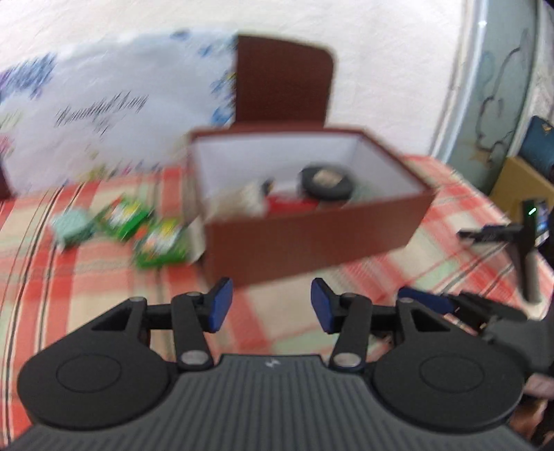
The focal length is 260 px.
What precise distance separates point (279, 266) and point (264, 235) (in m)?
0.057

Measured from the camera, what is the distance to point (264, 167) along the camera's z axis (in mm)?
382

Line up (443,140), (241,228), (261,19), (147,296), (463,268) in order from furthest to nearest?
1. (443,140)
2. (261,19)
3. (463,268)
4. (147,296)
5. (241,228)

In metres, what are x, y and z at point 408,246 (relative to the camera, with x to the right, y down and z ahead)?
(0.206, 0.032, 0.345)

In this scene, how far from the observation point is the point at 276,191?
1.177 ft

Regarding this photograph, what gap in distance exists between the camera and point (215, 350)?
20.7 centimetres

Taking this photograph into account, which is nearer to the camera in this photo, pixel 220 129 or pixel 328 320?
pixel 328 320

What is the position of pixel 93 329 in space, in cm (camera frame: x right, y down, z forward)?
(-5.8, 3.4, 6.6)

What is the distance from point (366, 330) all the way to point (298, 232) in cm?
15.7

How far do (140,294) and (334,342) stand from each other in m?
0.201

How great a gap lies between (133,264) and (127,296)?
0.144ft

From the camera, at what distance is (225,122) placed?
44.0cm

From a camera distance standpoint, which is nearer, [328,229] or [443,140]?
[328,229]

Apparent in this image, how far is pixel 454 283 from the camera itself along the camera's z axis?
0.292 meters

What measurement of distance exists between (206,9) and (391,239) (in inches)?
18.08

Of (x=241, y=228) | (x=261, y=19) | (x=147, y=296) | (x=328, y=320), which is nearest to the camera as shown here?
(x=328, y=320)

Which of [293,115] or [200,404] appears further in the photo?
[293,115]

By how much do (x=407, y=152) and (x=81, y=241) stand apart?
0.842m

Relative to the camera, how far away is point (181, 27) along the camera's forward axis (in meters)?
0.316

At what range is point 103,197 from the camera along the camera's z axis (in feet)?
1.147

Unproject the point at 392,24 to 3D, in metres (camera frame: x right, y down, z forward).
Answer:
(0.291, -0.471, 0.421)

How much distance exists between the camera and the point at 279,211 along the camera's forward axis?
0.320 m

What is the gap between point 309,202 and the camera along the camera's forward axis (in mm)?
326
